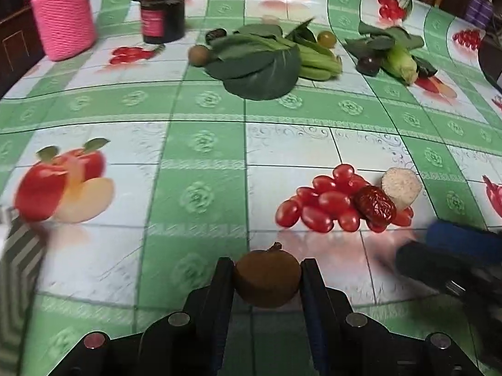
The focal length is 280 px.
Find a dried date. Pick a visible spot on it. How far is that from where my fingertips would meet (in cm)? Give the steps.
Where the fingertips would meet: pixel (265, 274), depth ≈ 13.1 cm
Dried date: pixel (376, 204), depth ≈ 16.4 cm
Ahead = object depth − fingertip depth = 16.4 − 13.1 = 3.3 cm
Right of the fingertips ≈ 6.8 cm
Down from the fingertips ≈ -3.3 cm
Straight-line distance = √(ahead² + right² + down²) = √(3.3² + 6.8² + (-3.3)²) = 8.2 cm
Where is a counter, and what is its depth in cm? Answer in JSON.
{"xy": [196, 121], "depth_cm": 20.8}
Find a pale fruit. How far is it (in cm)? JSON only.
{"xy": [401, 185], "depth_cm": 16.9}
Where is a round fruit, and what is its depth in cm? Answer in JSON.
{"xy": [267, 278], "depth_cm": 10.7}
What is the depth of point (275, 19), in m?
0.345
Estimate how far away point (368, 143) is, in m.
0.217
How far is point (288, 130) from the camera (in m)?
0.213
